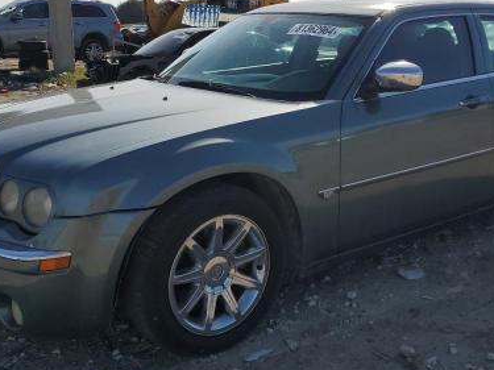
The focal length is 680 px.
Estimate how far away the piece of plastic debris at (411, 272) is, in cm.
410.5
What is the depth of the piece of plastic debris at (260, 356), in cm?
321.1
